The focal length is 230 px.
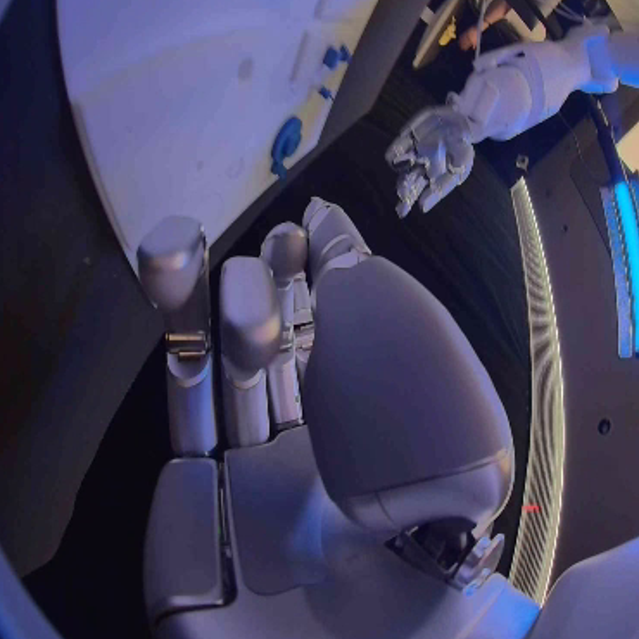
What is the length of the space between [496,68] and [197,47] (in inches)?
15.01

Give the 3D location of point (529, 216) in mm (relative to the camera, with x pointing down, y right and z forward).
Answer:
(-870, 2366, 1837)

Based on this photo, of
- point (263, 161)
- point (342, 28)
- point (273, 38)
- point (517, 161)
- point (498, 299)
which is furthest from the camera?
point (517, 161)

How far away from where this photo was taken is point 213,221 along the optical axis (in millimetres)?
263

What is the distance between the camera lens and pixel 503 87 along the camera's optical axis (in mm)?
189

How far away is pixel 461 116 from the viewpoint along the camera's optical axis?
26.1 cm

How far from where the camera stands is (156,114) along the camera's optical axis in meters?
0.104

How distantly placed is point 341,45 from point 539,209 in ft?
9.357

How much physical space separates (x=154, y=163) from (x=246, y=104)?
0.322 ft

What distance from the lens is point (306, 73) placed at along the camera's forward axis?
0.212 m

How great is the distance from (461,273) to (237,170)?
136.1cm

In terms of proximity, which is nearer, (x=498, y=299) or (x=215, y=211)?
(x=215, y=211)

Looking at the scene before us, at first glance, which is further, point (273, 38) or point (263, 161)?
point (263, 161)

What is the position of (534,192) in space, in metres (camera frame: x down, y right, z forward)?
(-1.130, 2.521, 1.810)

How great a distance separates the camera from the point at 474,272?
1.275m

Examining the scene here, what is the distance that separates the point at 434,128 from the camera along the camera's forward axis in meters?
0.308

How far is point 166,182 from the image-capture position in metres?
0.151
